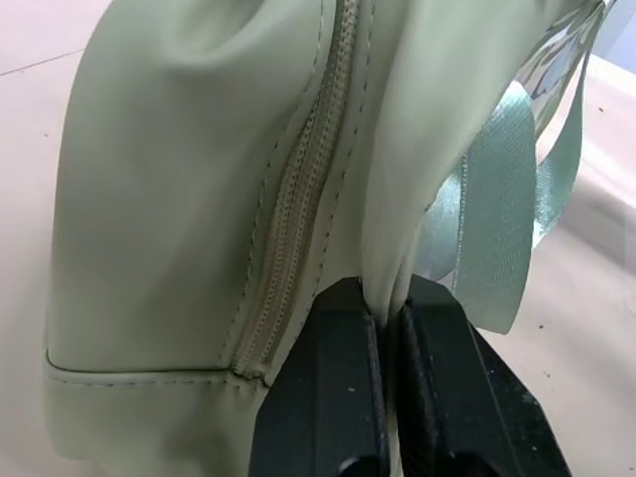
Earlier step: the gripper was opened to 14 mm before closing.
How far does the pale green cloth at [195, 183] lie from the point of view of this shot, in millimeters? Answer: 96 millimetres.
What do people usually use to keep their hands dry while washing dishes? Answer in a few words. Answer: rubber gloves
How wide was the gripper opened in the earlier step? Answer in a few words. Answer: 14 mm
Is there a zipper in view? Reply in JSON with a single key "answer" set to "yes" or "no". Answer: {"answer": "yes"}
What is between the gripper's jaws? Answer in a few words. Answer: a fold of pale green material
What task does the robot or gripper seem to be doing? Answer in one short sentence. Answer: It seems to be gripping and handling a soft green bag.
